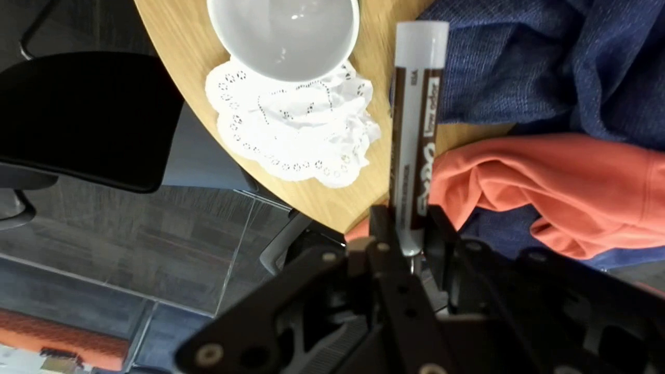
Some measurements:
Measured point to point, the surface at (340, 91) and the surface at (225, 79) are 136 mm apart.
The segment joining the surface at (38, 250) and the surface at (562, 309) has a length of 3831 mm.
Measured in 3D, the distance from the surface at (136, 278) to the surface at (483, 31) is 3523 mm.
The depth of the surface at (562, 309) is 113 mm.
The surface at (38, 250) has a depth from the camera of 3038 mm.
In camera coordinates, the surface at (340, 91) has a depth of 428 mm.
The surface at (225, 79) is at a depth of 445 mm.
